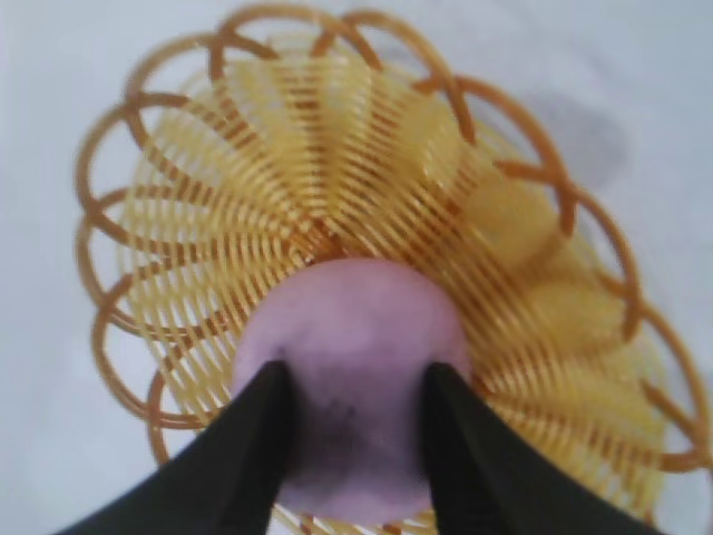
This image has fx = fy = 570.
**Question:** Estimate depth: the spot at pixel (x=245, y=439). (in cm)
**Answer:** Roughly 8.8 centimetres.

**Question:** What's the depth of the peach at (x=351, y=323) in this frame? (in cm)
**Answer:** Roughly 11.9 centimetres.

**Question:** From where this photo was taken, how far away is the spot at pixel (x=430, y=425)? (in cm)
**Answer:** Roughly 11.4 centimetres.

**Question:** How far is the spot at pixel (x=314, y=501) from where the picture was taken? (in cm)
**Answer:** Roughly 11.7 centimetres.

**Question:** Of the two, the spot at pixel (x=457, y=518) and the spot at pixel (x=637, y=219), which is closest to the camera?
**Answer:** The spot at pixel (x=457, y=518).

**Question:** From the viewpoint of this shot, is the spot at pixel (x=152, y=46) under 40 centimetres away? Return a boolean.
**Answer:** True

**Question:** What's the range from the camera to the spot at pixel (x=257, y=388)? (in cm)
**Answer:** Roughly 10.5 centimetres.

